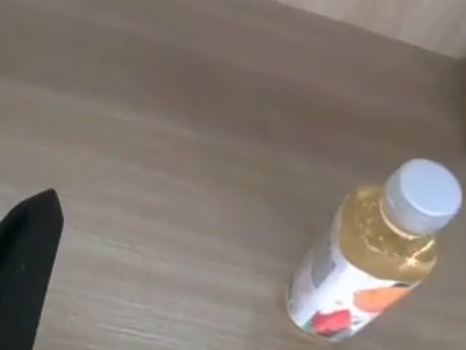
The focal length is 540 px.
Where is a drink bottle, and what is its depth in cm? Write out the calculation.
Location: (375, 259)
Endpoints: (333, 221), (421, 281)
Size in the image = √((421 − 333)² + (281 − 221)²) = 107 px
True size ≈ 6.5 cm
Distance = focal length × true size ÷ size in the image = 540 × 6.5 ÷ 107 = 32.8 cm
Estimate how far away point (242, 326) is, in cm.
42.7
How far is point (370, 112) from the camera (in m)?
0.580
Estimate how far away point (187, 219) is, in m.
0.460
